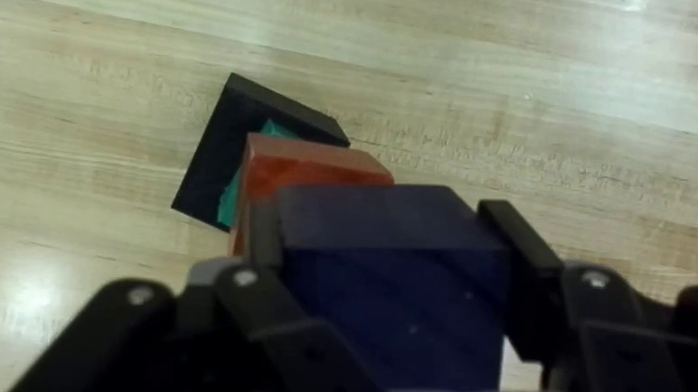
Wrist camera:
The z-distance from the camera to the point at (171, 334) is 11.1 centimetres.
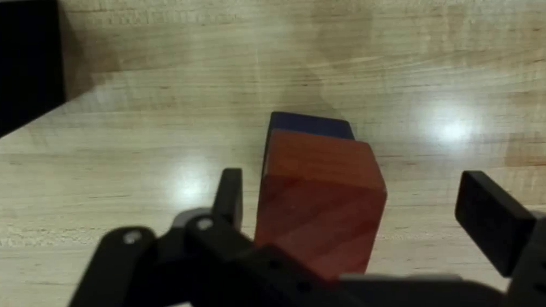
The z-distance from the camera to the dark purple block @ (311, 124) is 23.3 centimetres.
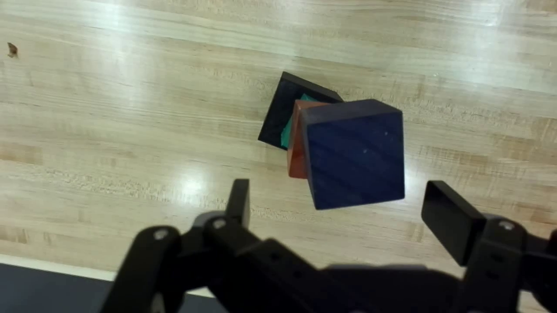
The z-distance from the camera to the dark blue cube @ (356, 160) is 17.1 centimetres.
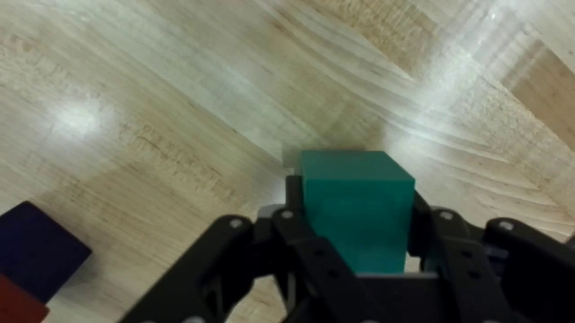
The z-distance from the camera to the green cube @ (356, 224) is 13.4 centimetres.
